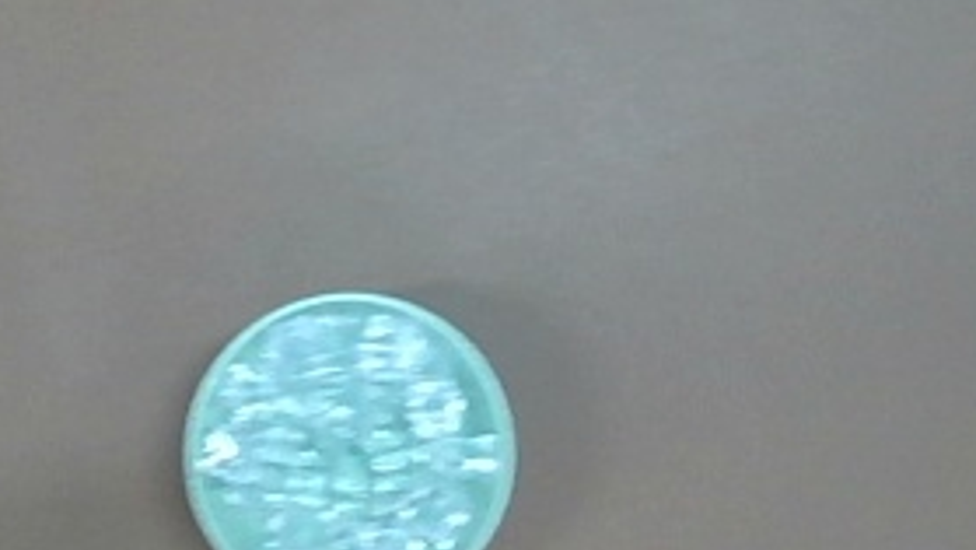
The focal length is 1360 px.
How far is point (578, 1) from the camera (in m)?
0.604
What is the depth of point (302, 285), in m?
0.611
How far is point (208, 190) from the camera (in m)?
0.609
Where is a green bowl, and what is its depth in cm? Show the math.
Position in the image: (348, 436)
Edge pixels: (183, 455), (515, 455)
Size in the image = 515 - 183 = 332 px
Actual size ~ 13.8 cm
Depth = focal length * actual size / size in the image = 1360 * 13.8 / 332 = 56.5 cm
